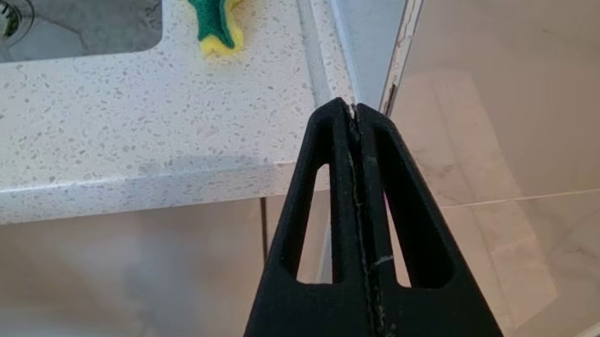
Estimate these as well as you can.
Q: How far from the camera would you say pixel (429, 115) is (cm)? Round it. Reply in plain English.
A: Pixel (429, 115) lies at roughly 26 centimeters from the camera.
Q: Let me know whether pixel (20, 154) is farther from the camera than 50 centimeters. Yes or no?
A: No
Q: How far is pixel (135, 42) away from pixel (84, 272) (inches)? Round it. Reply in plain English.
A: The real-world distance between pixel (135, 42) and pixel (84, 272) is approximately 13 inches.
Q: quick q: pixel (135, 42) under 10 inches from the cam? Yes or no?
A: No
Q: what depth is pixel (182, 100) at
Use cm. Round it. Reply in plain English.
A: In camera coordinates, pixel (182, 100) has a depth of 35 centimeters.
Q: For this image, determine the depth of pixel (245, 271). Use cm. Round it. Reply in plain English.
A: The camera sees pixel (245, 271) at a depth of 47 centimeters.
